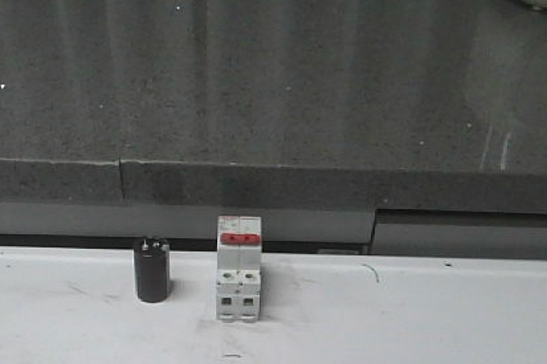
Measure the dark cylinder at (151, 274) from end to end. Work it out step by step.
True size: about 5.7 cm
Edge pixels: (151, 237), (151, 302)
Apparent size = 302 - 237 = 65 px
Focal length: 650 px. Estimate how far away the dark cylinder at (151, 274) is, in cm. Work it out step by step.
Depth = focal length * true size / apparent size = 650 * 5.7 / 65 = 57.0 cm
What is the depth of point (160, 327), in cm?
53.3
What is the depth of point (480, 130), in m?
0.60
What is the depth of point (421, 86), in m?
0.68
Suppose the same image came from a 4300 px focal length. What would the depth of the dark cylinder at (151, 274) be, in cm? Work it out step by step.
Depth = focal length * true size / apparent size = 4300 * 5.7 / 65 = 377.1 cm
